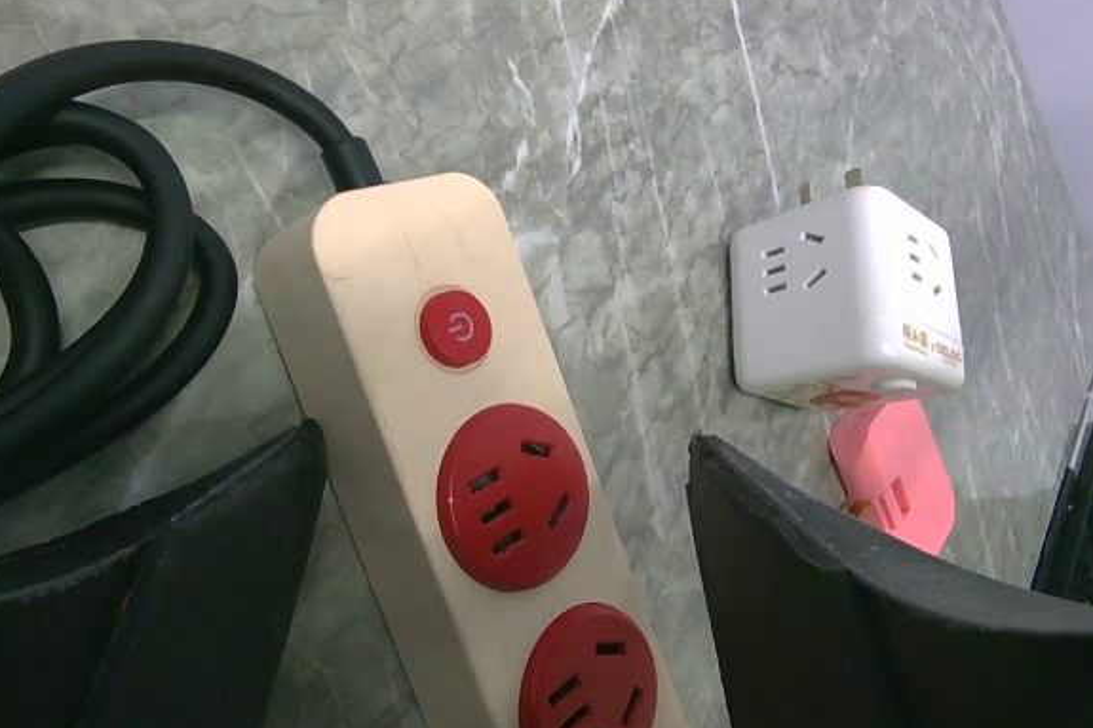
**Question:** What's the grasp width for the white cube adapter at <843, 282>?
A) 7.1 centimetres
B) 26.7 centimetres
C) 51.7 centimetres
D) 13.8 centimetres
**Answer:** A

**Question:** Which is further off, the white cube adapter at <843, 282> or the power strip at <403, 314>?
A) the power strip
B) the white cube adapter
**Answer:** B

**Question:** how far between the white cube adapter at <843, 282> and the power strip at <403, 314>
A) 1.7 centimetres
B) 7.1 centimetres
C) 14.5 centimetres
D) 3.4 centimetres
**Answer:** C

